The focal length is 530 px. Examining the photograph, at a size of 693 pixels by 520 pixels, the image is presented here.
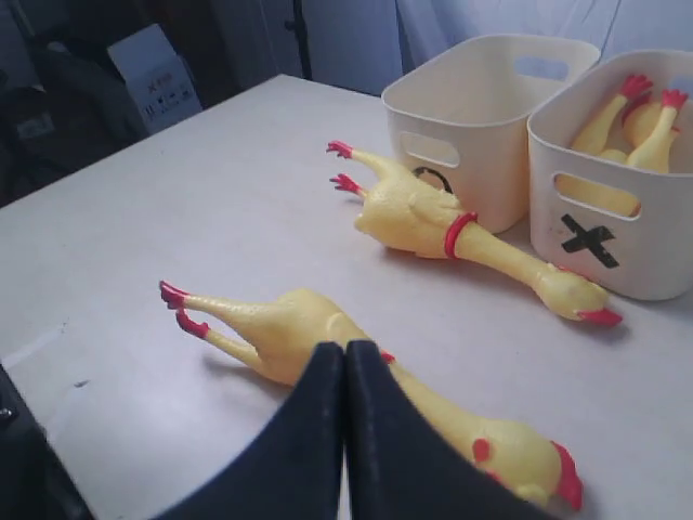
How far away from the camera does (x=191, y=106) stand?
6.008 ft

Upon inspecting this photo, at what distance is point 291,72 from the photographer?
184.1 cm

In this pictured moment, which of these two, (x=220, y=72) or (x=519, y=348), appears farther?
(x=220, y=72)

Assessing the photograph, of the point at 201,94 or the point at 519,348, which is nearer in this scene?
the point at 519,348

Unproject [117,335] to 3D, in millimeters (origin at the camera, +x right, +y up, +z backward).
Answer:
(-247, -106, -583)

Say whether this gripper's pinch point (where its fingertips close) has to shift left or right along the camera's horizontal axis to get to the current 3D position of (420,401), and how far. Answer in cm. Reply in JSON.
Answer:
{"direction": "right", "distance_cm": 5.6}

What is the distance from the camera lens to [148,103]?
1712mm

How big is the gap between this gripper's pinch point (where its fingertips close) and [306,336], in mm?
316

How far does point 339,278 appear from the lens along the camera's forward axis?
23.47 inches

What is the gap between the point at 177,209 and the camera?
0.779m

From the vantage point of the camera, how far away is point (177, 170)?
88.2 centimetres

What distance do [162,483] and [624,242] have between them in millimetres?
437

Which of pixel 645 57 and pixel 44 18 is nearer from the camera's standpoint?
pixel 645 57

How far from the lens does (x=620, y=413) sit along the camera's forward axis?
16.42 inches

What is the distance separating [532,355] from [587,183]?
0.158m

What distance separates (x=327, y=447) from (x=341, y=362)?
0.028m

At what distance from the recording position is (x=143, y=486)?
43.4cm

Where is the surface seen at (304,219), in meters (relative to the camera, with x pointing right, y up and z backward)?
(-0.053, 0.024, -0.703)

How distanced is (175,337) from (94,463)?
14.1 cm

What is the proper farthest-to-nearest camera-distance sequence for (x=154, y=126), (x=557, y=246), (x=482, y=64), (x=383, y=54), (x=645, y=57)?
(x=154, y=126)
(x=383, y=54)
(x=482, y=64)
(x=645, y=57)
(x=557, y=246)

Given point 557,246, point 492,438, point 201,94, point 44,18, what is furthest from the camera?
point 44,18

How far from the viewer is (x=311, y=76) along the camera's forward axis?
1.287 meters

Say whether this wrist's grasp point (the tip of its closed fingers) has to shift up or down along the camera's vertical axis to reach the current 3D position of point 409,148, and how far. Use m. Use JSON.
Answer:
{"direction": "up", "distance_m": 0.134}

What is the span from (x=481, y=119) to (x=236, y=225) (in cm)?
37.2

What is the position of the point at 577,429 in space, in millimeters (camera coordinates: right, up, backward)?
(178, -147, -412)

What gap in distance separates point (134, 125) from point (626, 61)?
1.555m

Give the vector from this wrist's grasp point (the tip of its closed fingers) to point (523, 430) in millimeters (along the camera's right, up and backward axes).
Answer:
(123, -101, -253)
